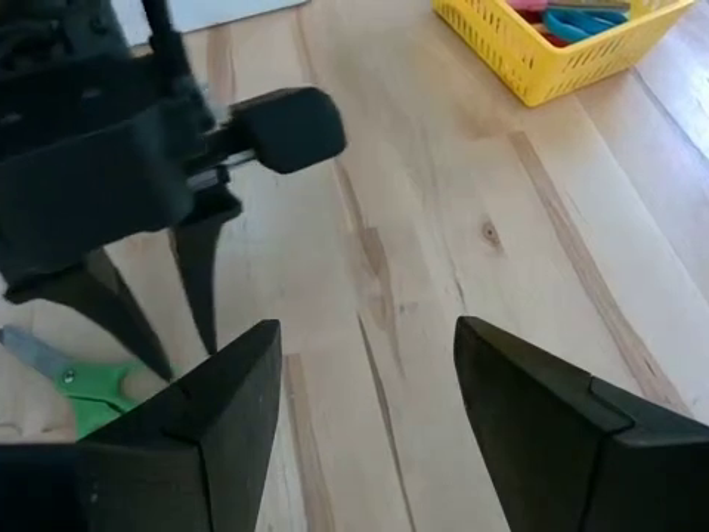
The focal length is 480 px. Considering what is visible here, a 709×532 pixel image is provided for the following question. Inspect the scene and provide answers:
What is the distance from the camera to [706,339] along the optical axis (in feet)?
0.801

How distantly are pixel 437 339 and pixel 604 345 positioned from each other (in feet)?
0.270

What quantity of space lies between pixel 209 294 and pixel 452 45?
0.870ft

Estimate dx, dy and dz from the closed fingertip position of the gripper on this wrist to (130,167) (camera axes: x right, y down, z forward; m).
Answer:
(-0.062, -0.043, 0.010)

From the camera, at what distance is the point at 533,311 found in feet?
0.831

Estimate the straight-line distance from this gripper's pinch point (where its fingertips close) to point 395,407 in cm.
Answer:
13.2

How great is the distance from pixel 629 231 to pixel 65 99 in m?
0.277

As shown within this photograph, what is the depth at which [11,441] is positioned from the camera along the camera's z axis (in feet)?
0.740

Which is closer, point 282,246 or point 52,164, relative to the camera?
point 52,164

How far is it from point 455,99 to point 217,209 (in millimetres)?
208

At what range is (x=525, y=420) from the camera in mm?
83

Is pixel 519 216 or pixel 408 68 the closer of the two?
pixel 519 216

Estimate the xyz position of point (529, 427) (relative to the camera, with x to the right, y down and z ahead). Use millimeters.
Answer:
(29, 27, 82)

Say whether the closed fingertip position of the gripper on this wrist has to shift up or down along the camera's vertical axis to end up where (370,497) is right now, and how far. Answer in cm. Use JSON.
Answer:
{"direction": "down", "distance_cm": 8.4}

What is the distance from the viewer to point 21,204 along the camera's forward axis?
11.7 centimetres

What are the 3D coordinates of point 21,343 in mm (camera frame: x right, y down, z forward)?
(-177, 41, 246)

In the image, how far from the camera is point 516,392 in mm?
86

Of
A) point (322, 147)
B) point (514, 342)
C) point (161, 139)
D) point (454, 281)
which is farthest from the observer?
point (454, 281)

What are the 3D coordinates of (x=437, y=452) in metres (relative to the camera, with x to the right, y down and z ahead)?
(0.038, 0.085, 0.221)

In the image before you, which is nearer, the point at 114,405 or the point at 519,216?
the point at 114,405

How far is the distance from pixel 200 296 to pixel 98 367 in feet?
0.269

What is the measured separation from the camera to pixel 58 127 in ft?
0.377

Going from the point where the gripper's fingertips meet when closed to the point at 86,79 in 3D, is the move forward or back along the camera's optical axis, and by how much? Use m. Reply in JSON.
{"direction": "forward", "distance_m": 0.018}

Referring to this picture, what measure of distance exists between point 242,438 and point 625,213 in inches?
10.80

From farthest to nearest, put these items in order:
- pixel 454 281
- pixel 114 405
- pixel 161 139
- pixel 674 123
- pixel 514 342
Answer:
pixel 674 123
pixel 454 281
pixel 114 405
pixel 161 139
pixel 514 342

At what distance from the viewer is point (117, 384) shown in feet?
0.765

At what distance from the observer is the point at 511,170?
297 millimetres
